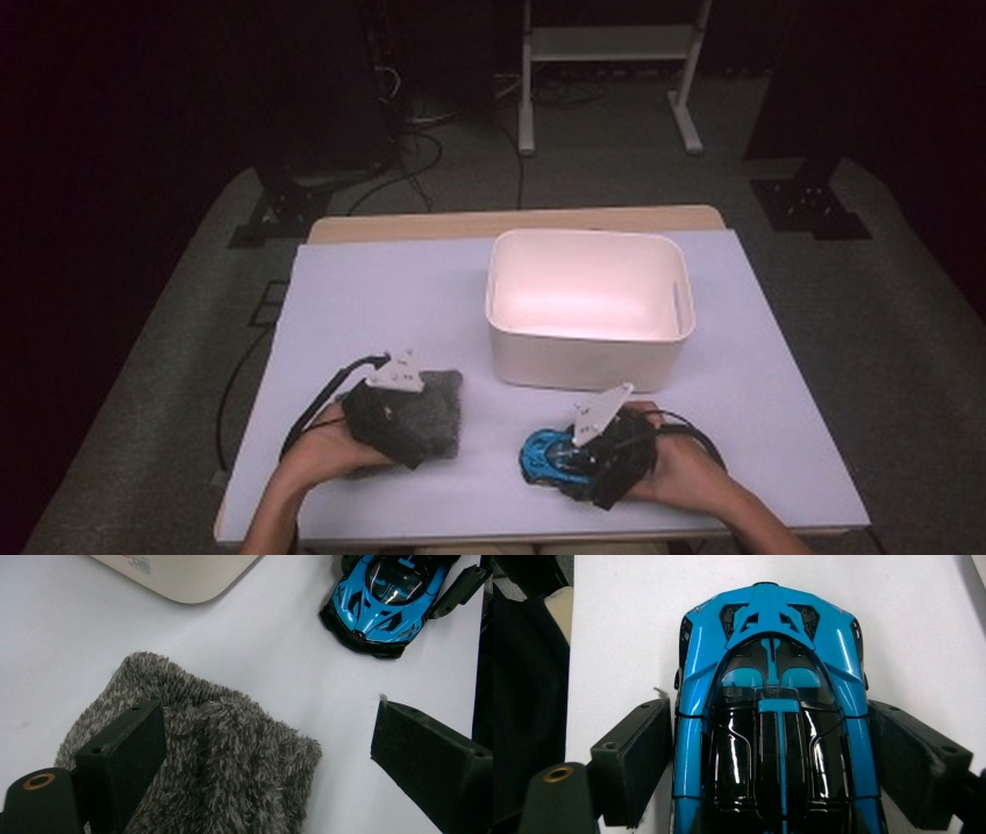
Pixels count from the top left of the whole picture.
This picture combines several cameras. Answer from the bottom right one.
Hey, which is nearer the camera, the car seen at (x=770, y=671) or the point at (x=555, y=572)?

car seen at (x=770, y=671)

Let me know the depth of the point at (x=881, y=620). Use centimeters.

12.2

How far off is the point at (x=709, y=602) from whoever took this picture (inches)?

3.4

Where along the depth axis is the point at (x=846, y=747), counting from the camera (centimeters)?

6.9

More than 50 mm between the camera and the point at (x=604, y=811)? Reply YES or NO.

YES.

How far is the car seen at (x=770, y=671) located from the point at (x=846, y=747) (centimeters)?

3.0

